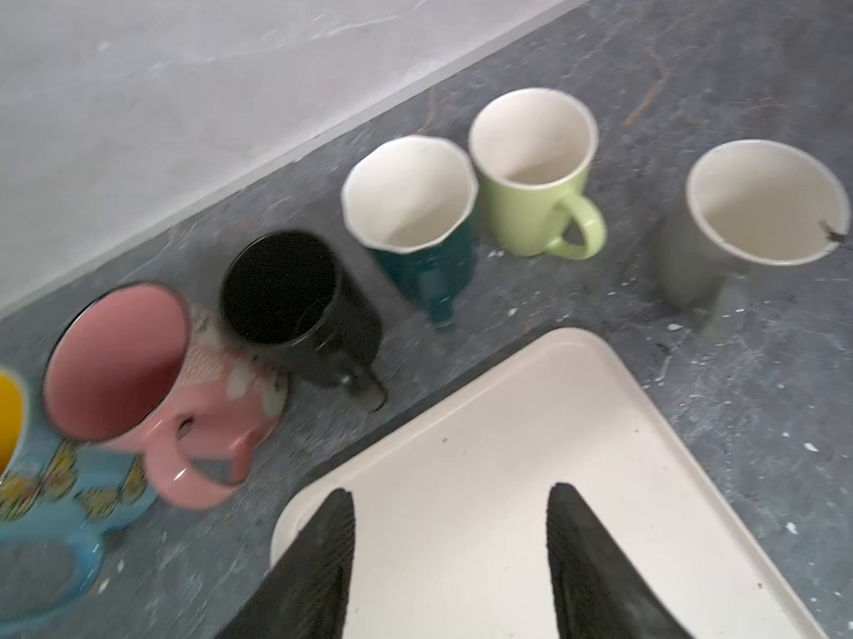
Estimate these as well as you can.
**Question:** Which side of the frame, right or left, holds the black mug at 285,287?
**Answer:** left

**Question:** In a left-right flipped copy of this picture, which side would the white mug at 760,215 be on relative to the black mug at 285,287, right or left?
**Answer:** left

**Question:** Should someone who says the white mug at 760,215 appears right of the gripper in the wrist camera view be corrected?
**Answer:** no

